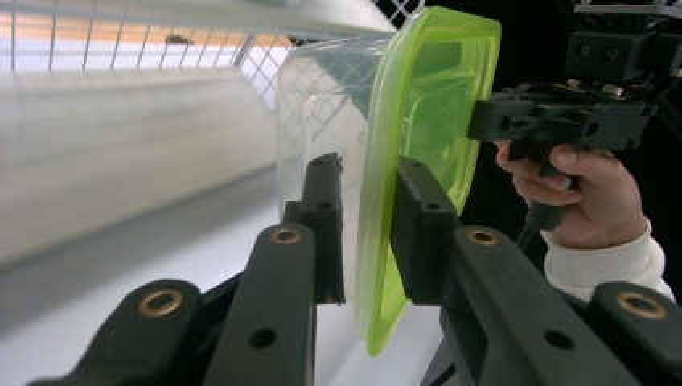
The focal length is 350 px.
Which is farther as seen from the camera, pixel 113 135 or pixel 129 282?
pixel 113 135

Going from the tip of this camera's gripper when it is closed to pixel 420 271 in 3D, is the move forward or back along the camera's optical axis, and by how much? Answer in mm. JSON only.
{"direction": "back", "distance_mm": 21}

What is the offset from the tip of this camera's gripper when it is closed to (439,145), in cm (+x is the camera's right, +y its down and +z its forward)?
(5.4, -2.4, 9.9)

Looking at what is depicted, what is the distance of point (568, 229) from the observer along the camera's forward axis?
0.945 ft

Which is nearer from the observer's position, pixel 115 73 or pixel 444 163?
pixel 444 163

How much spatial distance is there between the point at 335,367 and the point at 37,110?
336mm

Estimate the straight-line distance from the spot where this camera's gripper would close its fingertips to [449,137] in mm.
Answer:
122

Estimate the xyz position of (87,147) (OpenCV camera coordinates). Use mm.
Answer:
(-211, -38, 288)

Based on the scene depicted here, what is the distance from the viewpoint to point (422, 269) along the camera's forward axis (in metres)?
0.086

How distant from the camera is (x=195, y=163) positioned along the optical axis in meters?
0.344

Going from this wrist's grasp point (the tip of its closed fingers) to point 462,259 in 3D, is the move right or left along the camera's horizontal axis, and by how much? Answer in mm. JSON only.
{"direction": "right", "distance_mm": 20}

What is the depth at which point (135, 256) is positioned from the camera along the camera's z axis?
0.907ft

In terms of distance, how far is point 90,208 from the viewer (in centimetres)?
26.2

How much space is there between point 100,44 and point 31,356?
29.8 cm

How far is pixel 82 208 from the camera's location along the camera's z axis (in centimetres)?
25.9

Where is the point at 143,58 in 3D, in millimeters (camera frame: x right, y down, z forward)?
(-218, -149, 383)

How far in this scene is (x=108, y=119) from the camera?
0.314m

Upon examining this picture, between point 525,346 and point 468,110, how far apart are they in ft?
0.601

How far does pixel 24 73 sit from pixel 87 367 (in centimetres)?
35.9

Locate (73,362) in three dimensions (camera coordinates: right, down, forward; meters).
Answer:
(-0.169, 0.107, 0.218)

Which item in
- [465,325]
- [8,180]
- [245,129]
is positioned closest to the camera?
[465,325]

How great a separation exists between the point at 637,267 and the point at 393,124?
31.7cm

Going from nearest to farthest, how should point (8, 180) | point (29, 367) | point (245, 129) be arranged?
point (29, 367)
point (8, 180)
point (245, 129)

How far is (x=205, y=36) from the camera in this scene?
446 mm

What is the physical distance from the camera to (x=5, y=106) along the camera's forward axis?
0.877 ft

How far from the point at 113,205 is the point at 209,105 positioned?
6.84 inches

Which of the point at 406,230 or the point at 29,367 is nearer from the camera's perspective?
the point at 406,230
